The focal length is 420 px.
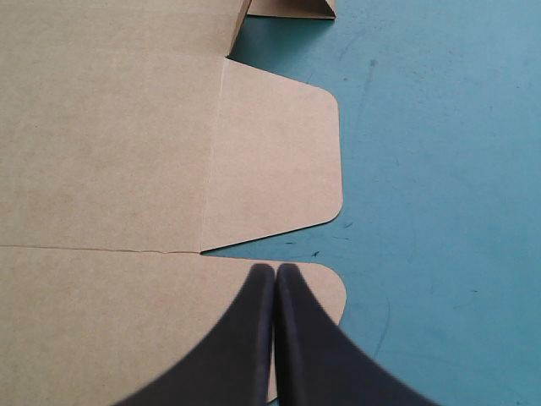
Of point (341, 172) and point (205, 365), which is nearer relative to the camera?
point (205, 365)

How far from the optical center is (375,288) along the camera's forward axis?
269 millimetres

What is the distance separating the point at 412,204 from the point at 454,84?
0.146 m

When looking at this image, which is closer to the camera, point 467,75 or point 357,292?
point 357,292

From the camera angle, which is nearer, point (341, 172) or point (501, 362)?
point (501, 362)

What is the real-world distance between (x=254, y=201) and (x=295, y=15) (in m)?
0.239

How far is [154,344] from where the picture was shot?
0.242 m

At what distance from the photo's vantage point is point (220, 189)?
0.307 meters

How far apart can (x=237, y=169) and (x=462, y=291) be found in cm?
17.5

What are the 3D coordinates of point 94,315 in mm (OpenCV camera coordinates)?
(-104, 79, 250)

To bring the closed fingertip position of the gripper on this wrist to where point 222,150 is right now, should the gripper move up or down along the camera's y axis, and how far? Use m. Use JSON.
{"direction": "up", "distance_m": 0.058}

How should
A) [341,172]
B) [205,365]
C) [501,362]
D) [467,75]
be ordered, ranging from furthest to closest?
[467,75], [341,172], [501,362], [205,365]

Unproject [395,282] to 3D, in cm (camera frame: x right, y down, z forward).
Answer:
(8.1, 6.4, 27.1)

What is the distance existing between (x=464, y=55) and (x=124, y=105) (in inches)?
12.67

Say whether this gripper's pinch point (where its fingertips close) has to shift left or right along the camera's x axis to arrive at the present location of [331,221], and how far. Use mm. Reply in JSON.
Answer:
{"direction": "right", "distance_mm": 43}

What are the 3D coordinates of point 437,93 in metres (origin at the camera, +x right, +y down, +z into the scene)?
(0.151, -0.081, 0.377)

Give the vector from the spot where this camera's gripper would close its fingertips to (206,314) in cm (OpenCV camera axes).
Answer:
(-3.9, 4.7, 13.1)

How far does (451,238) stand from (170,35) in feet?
1.021

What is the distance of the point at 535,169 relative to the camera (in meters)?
0.330

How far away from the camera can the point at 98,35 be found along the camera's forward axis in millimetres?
404

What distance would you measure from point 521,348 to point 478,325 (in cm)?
2.6

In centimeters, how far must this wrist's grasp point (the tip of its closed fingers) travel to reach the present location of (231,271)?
15.2

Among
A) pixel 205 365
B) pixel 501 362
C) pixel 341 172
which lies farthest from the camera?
pixel 341 172

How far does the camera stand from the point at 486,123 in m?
0.356

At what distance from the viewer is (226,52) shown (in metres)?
0.397

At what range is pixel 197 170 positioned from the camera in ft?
1.036

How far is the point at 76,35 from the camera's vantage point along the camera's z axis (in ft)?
1.320
